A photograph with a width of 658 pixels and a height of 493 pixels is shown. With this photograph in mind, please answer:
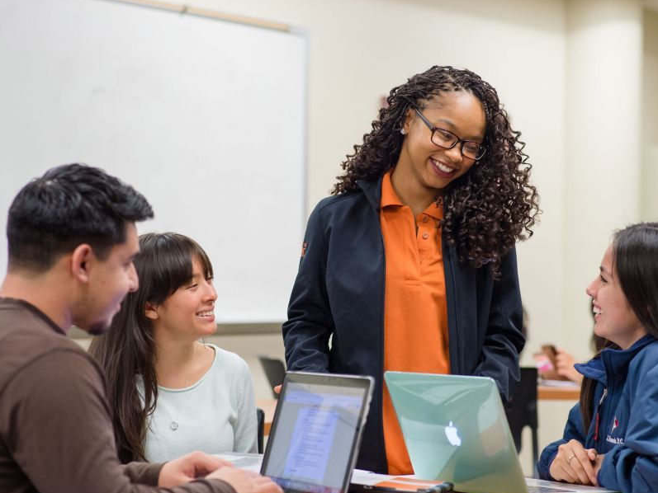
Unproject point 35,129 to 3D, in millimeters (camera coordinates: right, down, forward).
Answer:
(-1205, -480, 4032)

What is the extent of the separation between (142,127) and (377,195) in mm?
2273

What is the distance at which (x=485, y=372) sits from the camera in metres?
2.14

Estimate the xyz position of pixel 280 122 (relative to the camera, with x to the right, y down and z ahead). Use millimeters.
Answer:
(-236, -602, 4725)

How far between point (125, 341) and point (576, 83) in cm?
427

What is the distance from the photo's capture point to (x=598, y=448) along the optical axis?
2008mm

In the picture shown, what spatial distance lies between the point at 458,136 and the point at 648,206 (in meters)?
4.57

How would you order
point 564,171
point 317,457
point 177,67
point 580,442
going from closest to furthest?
point 317,457 < point 580,442 < point 177,67 < point 564,171

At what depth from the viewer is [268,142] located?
4691 millimetres

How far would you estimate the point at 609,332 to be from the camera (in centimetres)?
201

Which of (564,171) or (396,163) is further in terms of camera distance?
(564,171)

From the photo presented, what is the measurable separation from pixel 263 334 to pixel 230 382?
7.22 feet

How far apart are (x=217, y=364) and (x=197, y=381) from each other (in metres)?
0.08

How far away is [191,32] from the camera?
445cm

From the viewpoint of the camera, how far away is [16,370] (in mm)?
1332

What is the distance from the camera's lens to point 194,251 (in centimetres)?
248

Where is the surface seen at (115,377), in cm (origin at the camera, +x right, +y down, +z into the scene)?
(-51, 31, 233)

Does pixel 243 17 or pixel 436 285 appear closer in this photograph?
pixel 436 285

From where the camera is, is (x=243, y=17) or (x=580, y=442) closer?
(x=580, y=442)

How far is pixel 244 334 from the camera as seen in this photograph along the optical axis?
461cm

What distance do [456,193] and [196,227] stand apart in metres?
2.37

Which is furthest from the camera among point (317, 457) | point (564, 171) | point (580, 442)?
point (564, 171)

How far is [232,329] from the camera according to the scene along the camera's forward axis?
4.55 m
